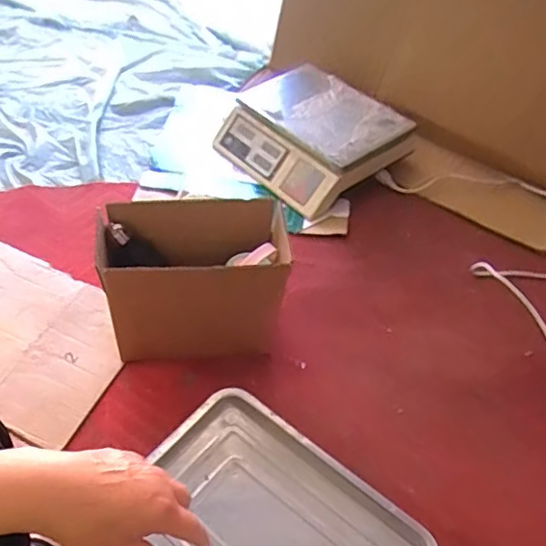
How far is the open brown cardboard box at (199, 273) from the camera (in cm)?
87.2
